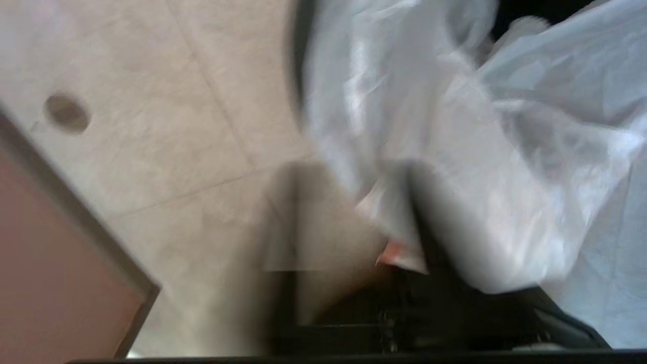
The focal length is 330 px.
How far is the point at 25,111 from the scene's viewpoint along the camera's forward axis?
0.505m

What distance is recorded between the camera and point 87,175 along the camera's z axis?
0.562 m

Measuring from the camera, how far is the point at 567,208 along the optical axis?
237 millimetres

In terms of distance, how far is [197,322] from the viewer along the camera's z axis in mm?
762

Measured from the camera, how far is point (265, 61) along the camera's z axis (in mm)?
475

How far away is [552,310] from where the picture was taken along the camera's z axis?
46.0 centimetres

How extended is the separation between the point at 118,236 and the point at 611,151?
0.713 metres

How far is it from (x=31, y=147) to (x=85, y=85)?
147 millimetres

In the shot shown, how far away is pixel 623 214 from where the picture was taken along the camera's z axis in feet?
2.044

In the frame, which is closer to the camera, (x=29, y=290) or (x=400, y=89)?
(x=400, y=89)

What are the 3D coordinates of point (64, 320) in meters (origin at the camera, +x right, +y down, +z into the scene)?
(-0.374, 0.198, 0.486)

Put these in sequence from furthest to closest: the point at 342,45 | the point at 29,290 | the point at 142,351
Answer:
the point at 142,351 → the point at 29,290 → the point at 342,45

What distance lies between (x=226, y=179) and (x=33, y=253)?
0.936 ft

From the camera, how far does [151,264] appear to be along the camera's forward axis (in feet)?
2.189

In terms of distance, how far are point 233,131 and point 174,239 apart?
0.261 metres

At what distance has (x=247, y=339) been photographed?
79.6 centimetres

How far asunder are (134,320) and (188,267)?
0.129 meters

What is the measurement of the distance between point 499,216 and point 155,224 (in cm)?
58.0

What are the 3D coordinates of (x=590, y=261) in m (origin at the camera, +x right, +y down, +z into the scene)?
(0.562, 0.158, 0.681)

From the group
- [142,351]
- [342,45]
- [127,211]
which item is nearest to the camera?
[342,45]

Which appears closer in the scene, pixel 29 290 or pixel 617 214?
pixel 29 290

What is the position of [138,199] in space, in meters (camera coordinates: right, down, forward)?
(-0.322, 0.024, 0.588)

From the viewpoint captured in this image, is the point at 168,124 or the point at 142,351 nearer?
the point at 168,124
